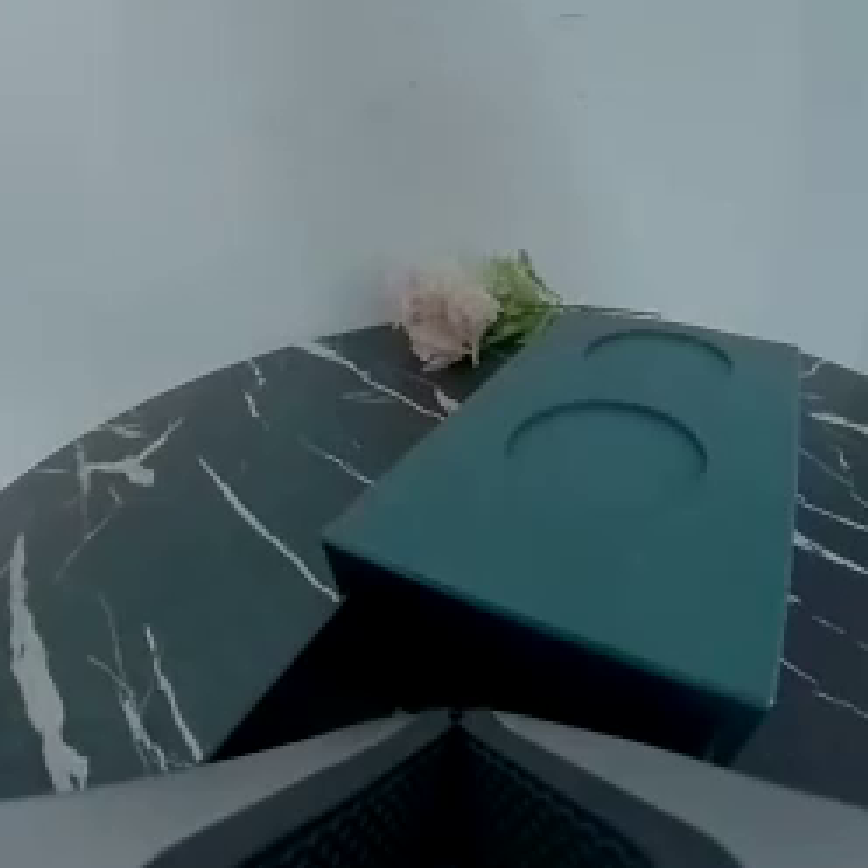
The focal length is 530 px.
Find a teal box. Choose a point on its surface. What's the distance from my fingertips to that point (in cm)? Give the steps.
Where the fingertips would meet: pixel (438, 714), depth ≈ 10.7 cm
Teal box: pixel (589, 537), depth ≈ 16.7 cm
Forward = object depth - fingertip depth = 16.7 - 10.7 = 6.0 cm
Right of the fingertips ≈ 4.5 cm
Down from the fingertips ≈ -3.0 cm
Straight-line distance = sqrt(forward^2 + right^2 + down^2) = sqrt(6.0^2 + 4.5^2 + (-3.0)^2) = 8.1 cm
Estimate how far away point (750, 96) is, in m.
0.457
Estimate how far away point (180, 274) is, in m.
0.444
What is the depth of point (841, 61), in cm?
44.1
